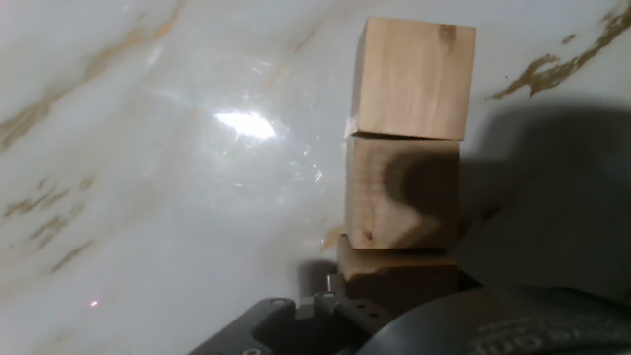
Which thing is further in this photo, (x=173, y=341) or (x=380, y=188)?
(x=173, y=341)

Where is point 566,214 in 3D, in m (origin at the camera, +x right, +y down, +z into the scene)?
(0.137, 0.020, 0.252)

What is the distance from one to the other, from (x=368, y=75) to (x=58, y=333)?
0.222 m

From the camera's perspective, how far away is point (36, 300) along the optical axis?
250 mm

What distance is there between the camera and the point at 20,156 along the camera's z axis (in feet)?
0.803

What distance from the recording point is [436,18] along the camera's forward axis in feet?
0.797

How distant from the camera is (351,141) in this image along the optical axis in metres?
0.224

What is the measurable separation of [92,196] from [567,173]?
26.4 centimetres

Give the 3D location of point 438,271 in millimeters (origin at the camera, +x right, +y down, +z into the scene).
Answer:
(47, 37, 179)

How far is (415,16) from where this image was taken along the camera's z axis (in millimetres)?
243

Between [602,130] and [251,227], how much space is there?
0.203 meters

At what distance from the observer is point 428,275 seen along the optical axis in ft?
0.586

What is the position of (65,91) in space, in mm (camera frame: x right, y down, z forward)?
(-139, -48, 243)

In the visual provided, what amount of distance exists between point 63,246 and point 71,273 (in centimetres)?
1.6

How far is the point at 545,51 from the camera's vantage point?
245 mm

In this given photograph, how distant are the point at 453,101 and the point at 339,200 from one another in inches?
3.29

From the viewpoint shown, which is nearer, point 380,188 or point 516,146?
point 380,188

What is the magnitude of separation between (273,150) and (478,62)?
4.82 inches

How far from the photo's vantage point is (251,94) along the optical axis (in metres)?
0.245

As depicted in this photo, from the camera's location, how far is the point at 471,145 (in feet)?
0.814

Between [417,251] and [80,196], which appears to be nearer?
[417,251]
